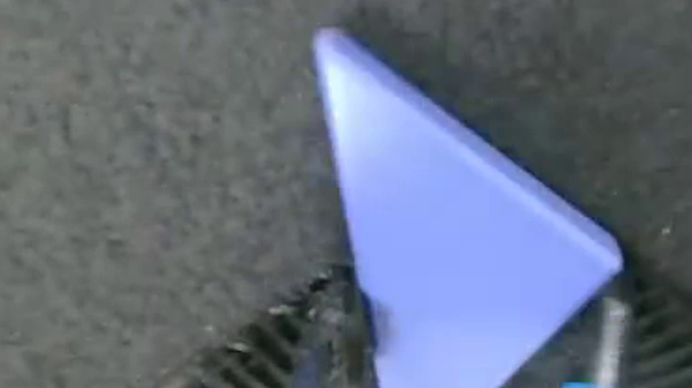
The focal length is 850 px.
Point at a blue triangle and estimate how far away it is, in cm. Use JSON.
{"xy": [447, 223], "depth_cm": 11.2}
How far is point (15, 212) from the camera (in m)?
0.12
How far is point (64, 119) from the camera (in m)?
0.12
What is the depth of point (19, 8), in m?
0.11
